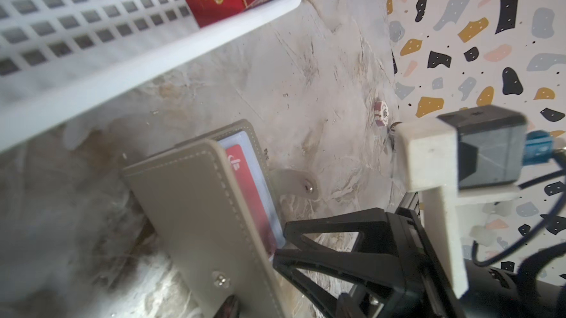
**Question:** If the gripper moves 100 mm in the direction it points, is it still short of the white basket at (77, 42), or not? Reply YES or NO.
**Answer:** NO

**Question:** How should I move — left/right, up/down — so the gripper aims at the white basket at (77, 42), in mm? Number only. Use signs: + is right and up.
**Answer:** [-95, 98]

